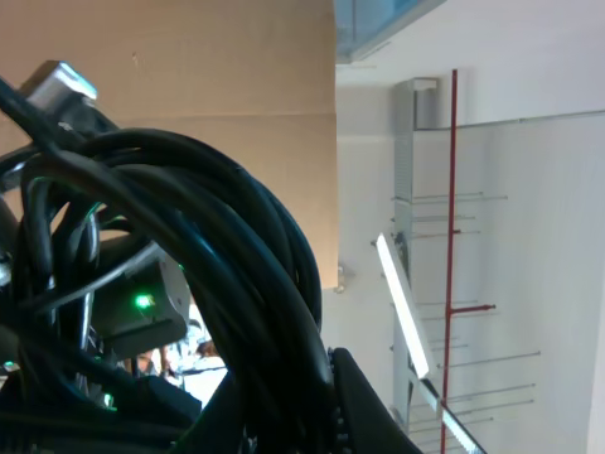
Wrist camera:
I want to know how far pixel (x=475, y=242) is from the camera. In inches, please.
~134.1 in
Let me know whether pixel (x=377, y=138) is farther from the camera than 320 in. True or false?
False
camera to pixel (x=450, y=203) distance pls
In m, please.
~3.344 m
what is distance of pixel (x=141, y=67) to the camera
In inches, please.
~32.0 in
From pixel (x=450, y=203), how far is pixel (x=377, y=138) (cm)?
~82.7 cm
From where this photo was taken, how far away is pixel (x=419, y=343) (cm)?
~312.6 cm
